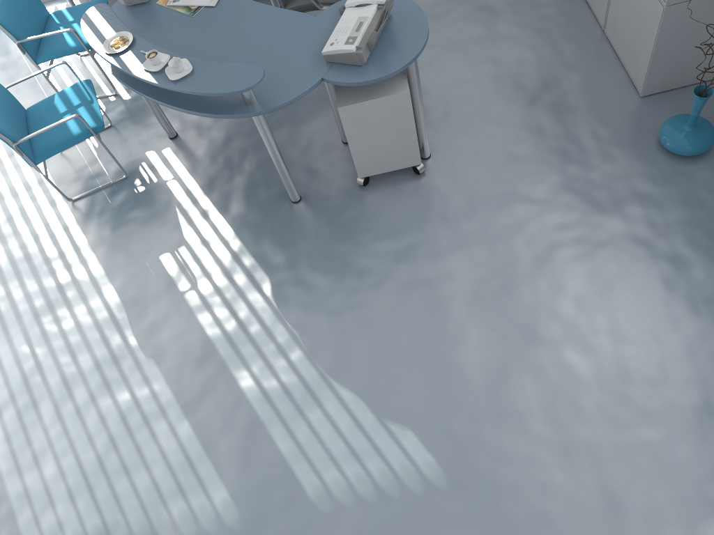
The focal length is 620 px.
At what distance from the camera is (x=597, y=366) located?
2.68 meters

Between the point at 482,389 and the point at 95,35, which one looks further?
the point at 95,35

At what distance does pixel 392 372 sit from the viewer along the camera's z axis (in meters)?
2.85

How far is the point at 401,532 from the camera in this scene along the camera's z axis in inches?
98.3

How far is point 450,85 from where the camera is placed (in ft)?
12.2

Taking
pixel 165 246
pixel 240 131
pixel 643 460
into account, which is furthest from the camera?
pixel 240 131

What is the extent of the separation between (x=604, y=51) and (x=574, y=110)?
49 centimetres

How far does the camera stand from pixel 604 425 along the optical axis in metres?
2.55

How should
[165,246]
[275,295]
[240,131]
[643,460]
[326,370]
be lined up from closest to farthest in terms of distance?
[643,460] → [326,370] → [275,295] → [165,246] → [240,131]

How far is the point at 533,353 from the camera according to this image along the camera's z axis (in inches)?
109

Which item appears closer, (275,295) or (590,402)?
(590,402)

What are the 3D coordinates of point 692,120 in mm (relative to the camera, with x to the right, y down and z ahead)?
(1647, -724, 3034)

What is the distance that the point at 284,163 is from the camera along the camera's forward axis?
3.21m

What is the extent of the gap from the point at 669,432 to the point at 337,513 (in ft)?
4.56

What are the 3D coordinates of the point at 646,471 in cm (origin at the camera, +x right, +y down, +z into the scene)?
(114, 80, 244)

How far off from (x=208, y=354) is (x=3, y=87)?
2.04m

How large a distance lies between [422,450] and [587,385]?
76 centimetres

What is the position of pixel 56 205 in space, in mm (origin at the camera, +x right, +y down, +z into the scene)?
(-1864, -382, 3831)

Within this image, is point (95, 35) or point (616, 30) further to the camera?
point (616, 30)

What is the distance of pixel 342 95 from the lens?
9.76ft

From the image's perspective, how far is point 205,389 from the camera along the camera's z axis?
2.99 metres

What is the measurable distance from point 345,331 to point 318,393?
0.33m

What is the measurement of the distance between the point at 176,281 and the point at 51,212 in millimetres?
1086
